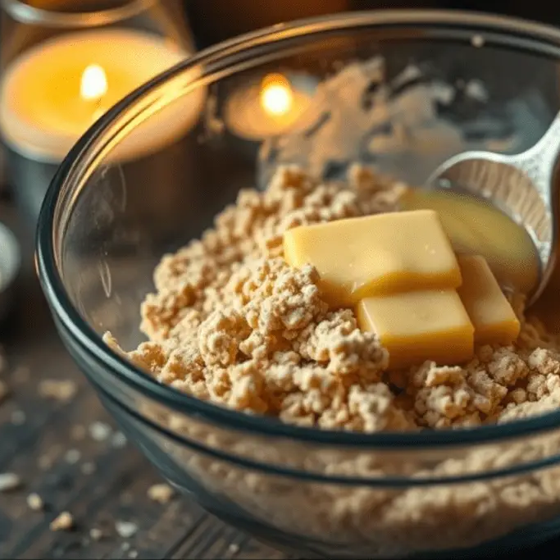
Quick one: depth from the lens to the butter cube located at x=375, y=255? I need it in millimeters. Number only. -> 444
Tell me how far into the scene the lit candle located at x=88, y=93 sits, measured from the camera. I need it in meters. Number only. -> 0.620
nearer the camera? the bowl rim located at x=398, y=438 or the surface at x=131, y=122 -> bowl rim located at x=398, y=438
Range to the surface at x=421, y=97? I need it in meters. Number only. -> 0.543
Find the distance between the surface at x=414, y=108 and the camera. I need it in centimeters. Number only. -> 54.3
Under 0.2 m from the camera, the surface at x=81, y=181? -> no
